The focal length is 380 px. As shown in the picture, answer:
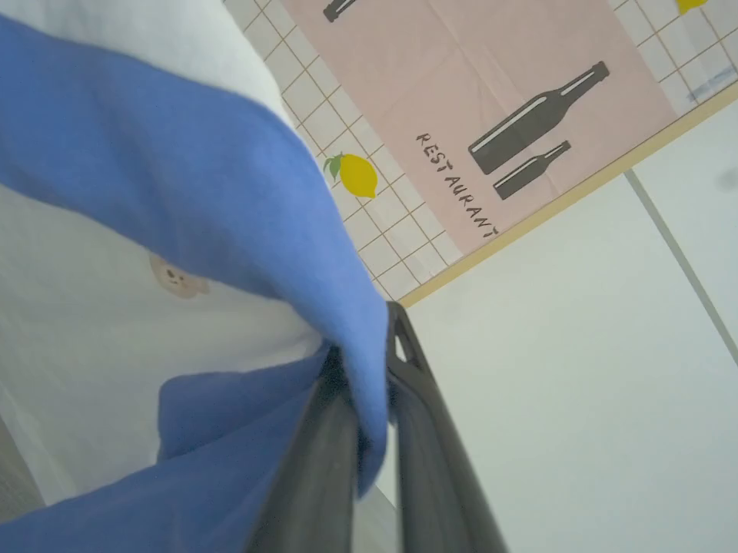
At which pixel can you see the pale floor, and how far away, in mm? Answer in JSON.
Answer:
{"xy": [600, 383], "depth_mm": 752}

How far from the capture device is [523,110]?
486 mm

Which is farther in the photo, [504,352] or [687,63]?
[504,352]

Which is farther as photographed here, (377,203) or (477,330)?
(477,330)

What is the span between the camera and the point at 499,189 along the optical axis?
1.705 feet

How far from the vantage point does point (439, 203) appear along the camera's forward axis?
53.9 centimetres

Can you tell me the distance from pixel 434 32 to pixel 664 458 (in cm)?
91.2

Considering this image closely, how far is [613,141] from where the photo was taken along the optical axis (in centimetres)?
47.8

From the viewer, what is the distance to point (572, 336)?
73.4 cm

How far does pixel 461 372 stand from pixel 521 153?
1.529 ft

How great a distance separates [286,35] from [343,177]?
205mm

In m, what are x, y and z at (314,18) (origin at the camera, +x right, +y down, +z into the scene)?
(-0.074, -0.344, 0.498)

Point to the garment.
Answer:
(101,153)

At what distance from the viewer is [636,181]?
640 millimetres

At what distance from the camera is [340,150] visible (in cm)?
54.2

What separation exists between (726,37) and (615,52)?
12.2 cm

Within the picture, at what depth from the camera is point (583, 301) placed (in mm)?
711

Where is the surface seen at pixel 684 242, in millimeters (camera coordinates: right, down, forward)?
(547, -59, 658)
